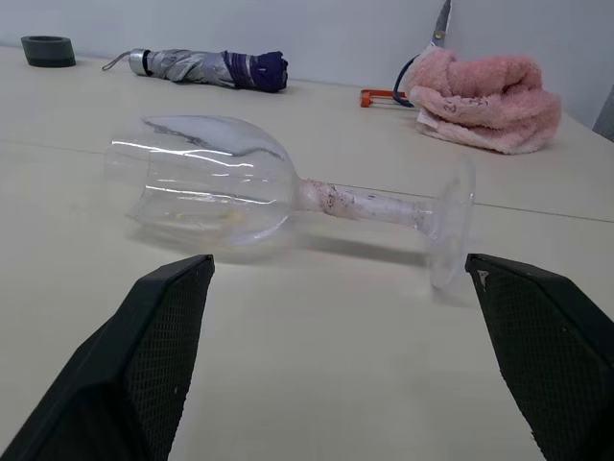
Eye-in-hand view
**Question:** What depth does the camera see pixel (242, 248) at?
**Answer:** 0.226 m or so.

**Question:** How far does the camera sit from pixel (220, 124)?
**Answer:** Around 0.211 m.

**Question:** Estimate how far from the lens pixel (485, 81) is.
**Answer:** Looks like 0.411 m.

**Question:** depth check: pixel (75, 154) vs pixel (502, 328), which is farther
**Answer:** Pixel (75, 154), by depth.

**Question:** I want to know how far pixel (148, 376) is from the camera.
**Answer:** Approximately 0.063 m.

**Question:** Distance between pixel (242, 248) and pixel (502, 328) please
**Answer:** About 0.162 m apart.

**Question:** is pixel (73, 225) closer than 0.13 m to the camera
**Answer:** No

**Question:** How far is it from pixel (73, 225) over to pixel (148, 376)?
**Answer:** Somewhere around 0.210 m.

